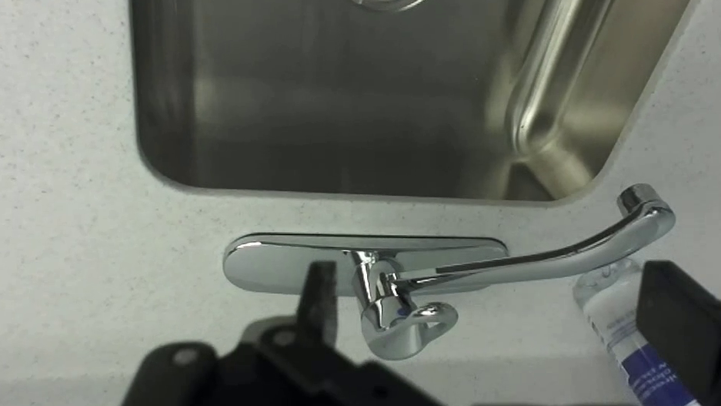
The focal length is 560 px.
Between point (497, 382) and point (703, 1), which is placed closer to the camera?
point (703, 1)

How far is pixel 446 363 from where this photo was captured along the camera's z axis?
61.4 cm

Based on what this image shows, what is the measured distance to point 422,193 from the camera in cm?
49.3

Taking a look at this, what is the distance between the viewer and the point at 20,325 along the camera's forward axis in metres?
0.469

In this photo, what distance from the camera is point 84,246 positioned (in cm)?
43.3

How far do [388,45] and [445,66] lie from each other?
6.4cm

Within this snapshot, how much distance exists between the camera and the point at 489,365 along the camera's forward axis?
0.623 metres

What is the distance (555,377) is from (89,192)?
0.513 metres

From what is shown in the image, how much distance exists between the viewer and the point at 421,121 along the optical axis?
59.4 centimetres

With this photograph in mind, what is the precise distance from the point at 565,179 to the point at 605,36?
0.138m

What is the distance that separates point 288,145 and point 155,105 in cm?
13.2

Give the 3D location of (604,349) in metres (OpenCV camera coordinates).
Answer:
(0.285, 0.171, 0.650)

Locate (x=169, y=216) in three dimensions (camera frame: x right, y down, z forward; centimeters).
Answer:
(-14.4, 1.1, 43.2)

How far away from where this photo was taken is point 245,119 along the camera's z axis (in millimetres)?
550

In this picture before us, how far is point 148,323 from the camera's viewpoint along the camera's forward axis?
496 mm

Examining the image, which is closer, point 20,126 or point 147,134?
point 20,126

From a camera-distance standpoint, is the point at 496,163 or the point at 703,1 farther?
the point at 496,163
